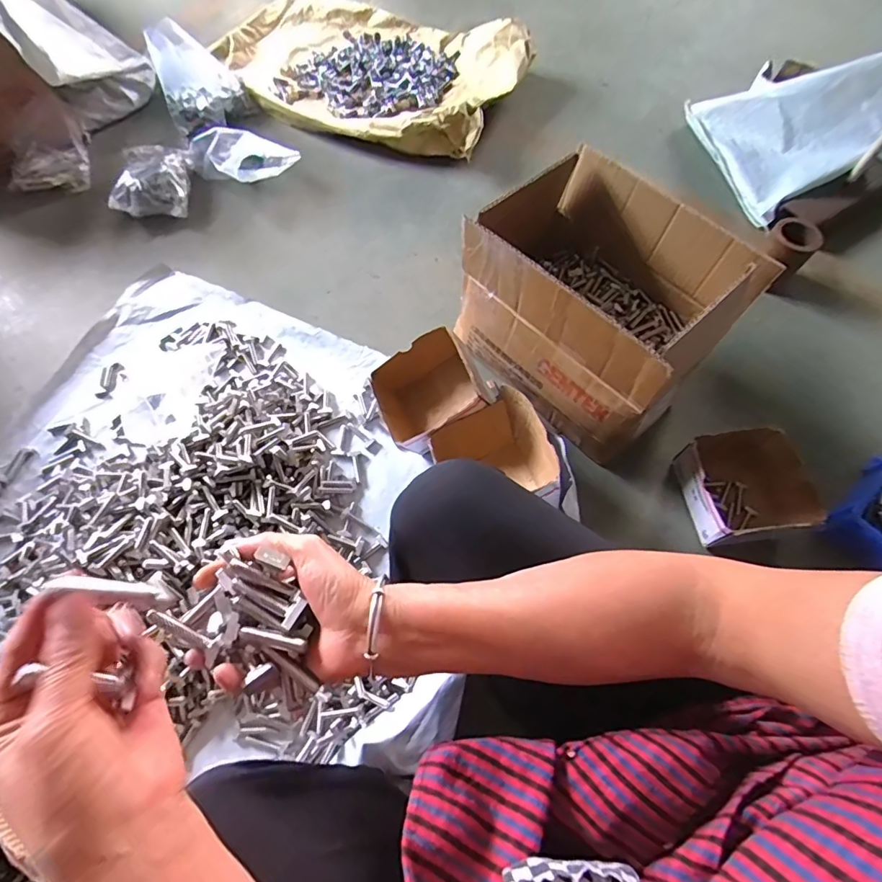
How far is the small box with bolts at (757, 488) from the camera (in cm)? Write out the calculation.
Edge pixels: (683, 500), (804, 468)
Actual size ≈ 18.2 cm
Size in the image = √((804 - 683)² + (500 - 468)²) = 125 px
Focal length ≈ 480 px
Depth = focal length · actual size / size in the image = 480 · 18.2 / 125 = 69.9 cm
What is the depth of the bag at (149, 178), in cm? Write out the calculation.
Edge pixels: (110, 192), (190, 192)
Actual size ≈ 16.1 cm
Size in the image = 190 - 110 = 80 px
Depth = focal length · actual size / size in the image = 480 · 16.1 / 80 = 96.6 cm
